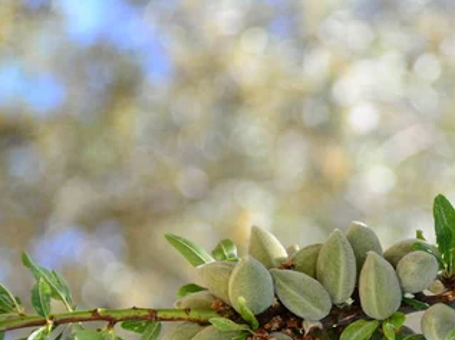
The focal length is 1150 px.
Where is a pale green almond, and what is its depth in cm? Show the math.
Location: (338, 267)
Edge pixels: (335, 230), (340, 303)
Span in the image = sqrt((340 - 335)^2 + (303 - 230)^2) = 73 px
Physical span: about 3.5 cm
Distance = focal length * physical span / span in the image = 1150 * 3.5 / 73 = 55.1 cm
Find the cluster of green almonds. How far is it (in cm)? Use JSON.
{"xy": [305, 294], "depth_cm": 54.0}
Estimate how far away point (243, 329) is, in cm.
54.2
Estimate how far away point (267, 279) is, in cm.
54.2
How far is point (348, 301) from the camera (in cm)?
56.9
